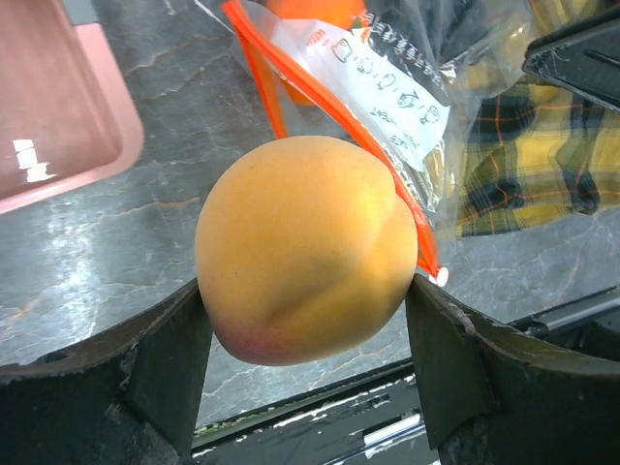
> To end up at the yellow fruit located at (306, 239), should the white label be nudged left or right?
left
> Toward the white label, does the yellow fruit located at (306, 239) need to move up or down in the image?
up
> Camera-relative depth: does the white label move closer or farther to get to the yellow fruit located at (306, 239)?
closer
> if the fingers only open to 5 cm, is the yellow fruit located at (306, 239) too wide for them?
Yes
